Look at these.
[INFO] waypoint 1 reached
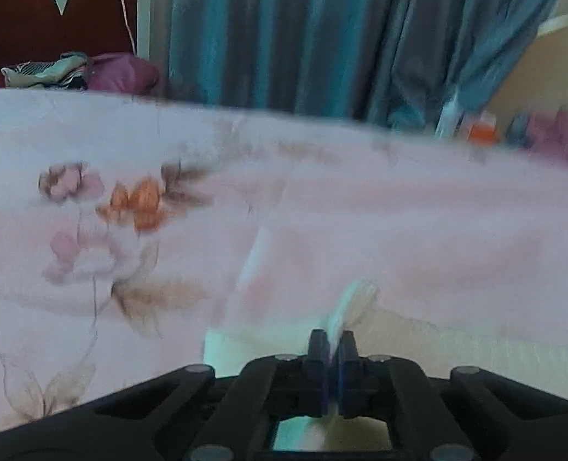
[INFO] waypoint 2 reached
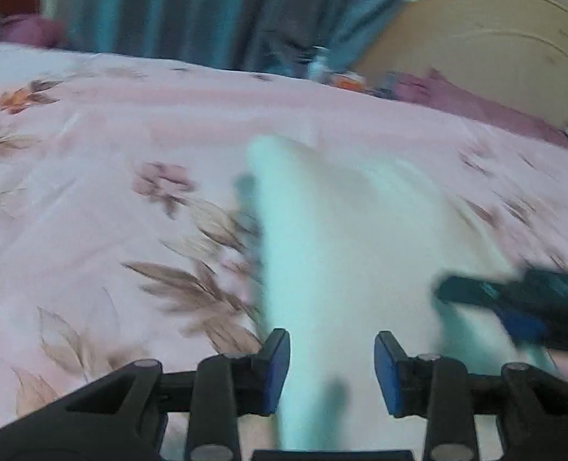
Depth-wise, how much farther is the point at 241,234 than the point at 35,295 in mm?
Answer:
around 86 millimeters
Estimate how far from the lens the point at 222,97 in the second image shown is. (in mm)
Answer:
around 426 millimeters
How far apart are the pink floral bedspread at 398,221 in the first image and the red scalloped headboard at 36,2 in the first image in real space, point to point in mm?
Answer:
around 1678 millimeters
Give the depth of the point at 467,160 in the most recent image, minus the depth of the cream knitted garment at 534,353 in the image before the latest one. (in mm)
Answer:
302 millimeters
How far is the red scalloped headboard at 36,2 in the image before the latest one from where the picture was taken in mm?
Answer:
around 1193 millimeters
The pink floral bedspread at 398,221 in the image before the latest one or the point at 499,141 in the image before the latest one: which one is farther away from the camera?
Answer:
the point at 499,141 in the image before the latest one
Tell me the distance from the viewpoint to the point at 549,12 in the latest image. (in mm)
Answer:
around 1348 millimeters
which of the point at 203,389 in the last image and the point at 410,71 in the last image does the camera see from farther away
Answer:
the point at 410,71 in the last image
